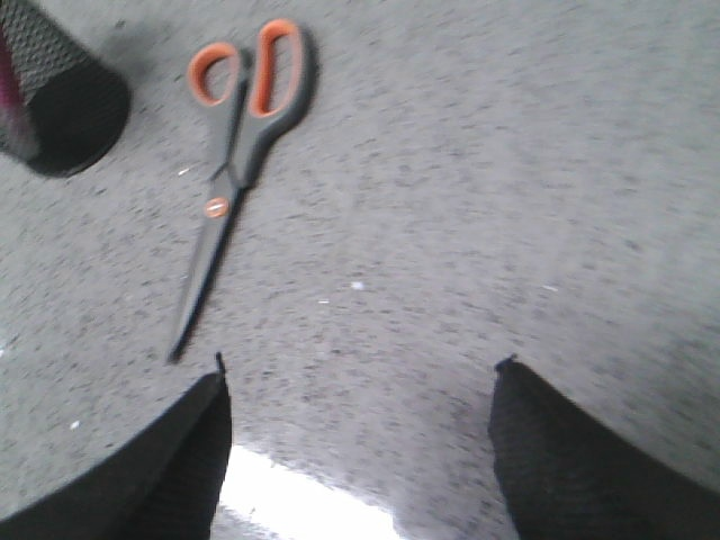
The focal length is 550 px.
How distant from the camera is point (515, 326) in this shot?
227 mm

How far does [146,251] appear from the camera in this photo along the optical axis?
29.4cm

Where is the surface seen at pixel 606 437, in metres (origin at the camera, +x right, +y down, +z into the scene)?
(0.036, 0.027, 0.083)

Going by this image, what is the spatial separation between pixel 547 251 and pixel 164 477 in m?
0.192

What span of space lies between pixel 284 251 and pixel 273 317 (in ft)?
0.110

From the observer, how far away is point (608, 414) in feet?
0.679

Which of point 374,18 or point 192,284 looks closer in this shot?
point 192,284

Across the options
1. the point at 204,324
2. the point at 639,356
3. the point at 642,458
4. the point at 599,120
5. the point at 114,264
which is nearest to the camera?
the point at 642,458

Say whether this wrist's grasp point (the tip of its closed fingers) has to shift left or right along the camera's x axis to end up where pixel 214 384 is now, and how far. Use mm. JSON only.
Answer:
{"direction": "left", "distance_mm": 29}

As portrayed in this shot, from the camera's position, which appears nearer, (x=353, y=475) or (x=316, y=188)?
(x=353, y=475)

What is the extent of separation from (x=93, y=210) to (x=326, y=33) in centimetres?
16.6

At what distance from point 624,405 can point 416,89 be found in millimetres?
175

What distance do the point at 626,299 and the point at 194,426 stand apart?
185 millimetres

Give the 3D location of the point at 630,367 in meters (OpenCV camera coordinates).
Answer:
(0.101, 0.041, 0.210)

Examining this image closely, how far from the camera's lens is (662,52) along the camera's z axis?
0.252 m

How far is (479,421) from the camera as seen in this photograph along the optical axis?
0.716 ft

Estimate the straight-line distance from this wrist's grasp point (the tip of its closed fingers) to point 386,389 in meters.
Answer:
0.118

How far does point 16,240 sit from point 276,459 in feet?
0.685

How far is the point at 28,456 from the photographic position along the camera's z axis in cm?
27.0

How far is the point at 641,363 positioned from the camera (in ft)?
0.687

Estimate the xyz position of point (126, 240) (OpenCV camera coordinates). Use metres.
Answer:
(-0.129, -0.010, 0.300)

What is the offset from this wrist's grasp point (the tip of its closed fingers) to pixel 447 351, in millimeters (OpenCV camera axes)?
(34, 7, 114)

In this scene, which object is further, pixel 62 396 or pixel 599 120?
pixel 62 396

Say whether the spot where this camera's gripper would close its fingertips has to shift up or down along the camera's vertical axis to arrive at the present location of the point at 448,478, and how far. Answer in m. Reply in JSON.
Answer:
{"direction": "down", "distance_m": 0.053}

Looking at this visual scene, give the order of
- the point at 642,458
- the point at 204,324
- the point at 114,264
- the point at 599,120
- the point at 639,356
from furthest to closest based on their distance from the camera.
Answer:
the point at 114,264, the point at 204,324, the point at 599,120, the point at 639,356, the point at 642,458

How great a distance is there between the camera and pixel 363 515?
21.8cm

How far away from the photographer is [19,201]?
333 millimetres
